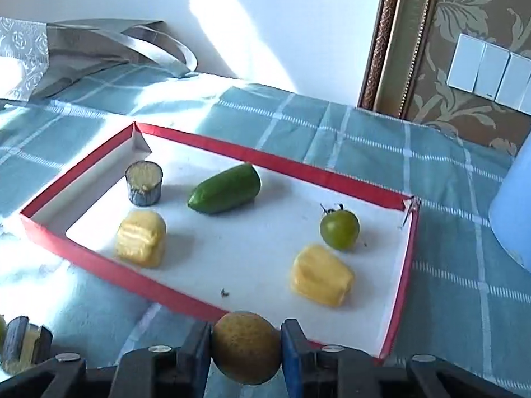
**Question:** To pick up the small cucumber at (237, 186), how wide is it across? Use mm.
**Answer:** Approx. 34 mm.

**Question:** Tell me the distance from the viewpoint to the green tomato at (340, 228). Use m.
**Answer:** Approx. 0.35 m.

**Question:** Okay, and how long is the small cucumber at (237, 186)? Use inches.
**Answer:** Approx. 3 in.

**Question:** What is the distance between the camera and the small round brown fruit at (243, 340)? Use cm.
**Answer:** Approx. 13 cm.

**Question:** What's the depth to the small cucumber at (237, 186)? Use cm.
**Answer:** Approx. 38 cm.

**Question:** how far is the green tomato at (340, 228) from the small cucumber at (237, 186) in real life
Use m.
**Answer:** Approx. 0.10 m.

